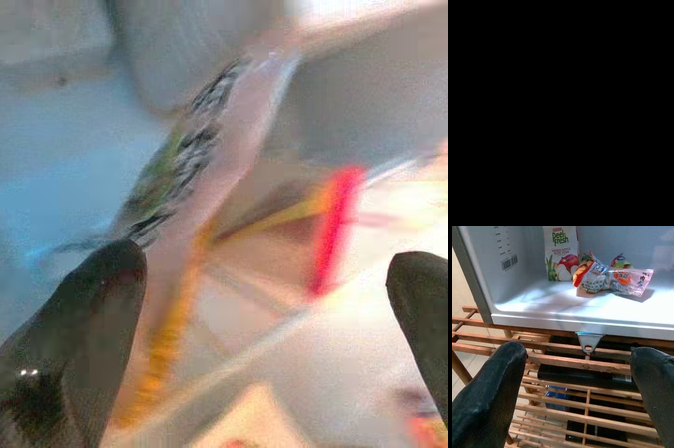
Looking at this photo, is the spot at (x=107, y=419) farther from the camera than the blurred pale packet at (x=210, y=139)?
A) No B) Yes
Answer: A)
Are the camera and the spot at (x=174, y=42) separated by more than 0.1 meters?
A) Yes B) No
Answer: A)
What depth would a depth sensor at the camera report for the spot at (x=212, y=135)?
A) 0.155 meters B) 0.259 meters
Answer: A)
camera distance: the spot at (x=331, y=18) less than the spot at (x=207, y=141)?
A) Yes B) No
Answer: A)
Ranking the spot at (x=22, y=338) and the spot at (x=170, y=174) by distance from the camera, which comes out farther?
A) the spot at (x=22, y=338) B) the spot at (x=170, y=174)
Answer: B)
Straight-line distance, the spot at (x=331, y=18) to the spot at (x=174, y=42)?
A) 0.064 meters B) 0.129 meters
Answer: B)
